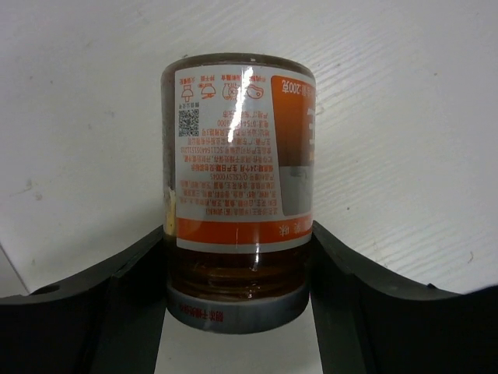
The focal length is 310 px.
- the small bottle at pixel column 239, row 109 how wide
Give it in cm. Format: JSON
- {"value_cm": 5.2}
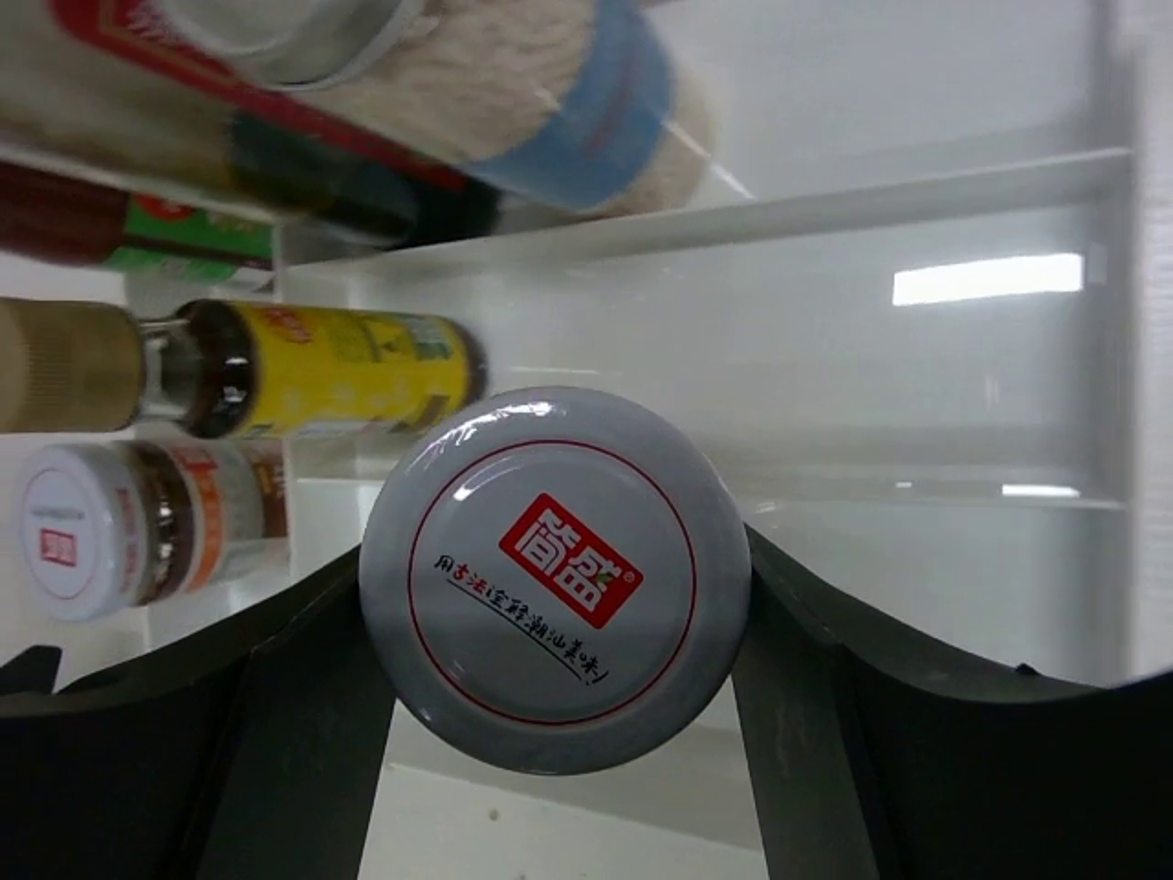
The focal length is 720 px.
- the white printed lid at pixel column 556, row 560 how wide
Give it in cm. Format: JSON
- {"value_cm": 5.6}
